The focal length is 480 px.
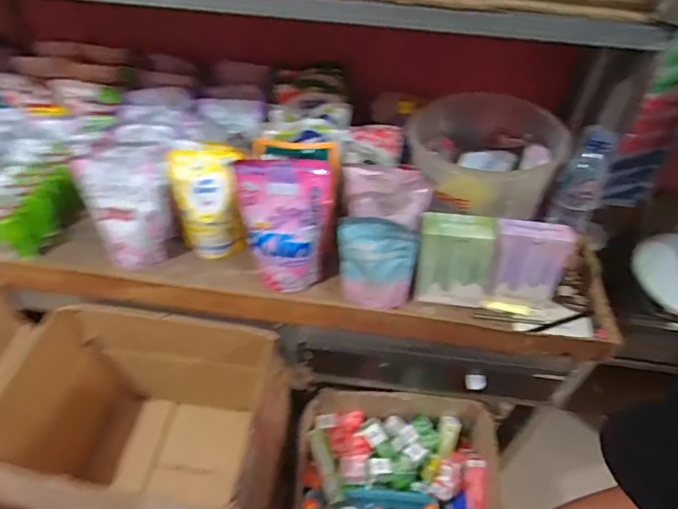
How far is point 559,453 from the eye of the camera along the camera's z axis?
150.3cm

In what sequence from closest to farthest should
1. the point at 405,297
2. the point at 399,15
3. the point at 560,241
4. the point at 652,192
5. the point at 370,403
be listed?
1. the point at 399,15
2. the point at 560,241
3. the point at 405,297
4. the point at 370,403
5. the point at 652,192

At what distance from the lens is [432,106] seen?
94.3 centimetres

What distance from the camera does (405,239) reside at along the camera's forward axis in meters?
0.73

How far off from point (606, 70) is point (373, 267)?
46.5cm

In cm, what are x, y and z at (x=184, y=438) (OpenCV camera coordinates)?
(-31.4, 37.3, 96.9)

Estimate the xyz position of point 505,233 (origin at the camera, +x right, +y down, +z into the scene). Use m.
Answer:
(0.250, -0.031, 0.716)

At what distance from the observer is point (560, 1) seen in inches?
25.10

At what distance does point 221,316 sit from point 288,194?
0.24 m

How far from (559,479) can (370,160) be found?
1.34 meters

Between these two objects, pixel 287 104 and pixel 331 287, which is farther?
pixel 287 104

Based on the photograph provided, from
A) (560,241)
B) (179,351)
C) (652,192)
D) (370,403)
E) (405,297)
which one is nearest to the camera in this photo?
(560,241)

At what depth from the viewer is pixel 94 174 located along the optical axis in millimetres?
761

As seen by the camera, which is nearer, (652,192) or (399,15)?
(399,15)

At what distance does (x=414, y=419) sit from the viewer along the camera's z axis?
98.3 cm

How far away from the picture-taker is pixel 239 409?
103.1 cm

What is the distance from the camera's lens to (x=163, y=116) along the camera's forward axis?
0.85 metres

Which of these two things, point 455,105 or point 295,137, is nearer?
point 295,137

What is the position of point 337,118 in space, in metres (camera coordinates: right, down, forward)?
(-0.002, -0.244, 0.858)

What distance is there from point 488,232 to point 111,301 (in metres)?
0.62

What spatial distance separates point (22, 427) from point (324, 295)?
22.64 inches

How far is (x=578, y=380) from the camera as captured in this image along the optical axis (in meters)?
0.82
